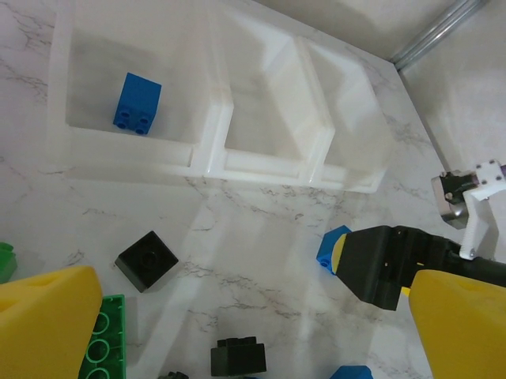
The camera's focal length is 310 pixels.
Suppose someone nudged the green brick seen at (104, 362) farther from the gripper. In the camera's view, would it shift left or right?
Left
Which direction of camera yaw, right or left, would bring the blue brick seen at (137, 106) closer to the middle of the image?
Left
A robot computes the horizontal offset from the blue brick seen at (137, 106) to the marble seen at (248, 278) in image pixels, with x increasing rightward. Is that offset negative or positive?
Positive
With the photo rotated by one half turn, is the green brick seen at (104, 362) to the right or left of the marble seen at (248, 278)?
Right
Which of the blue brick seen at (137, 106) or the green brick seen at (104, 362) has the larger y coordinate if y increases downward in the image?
The green brick
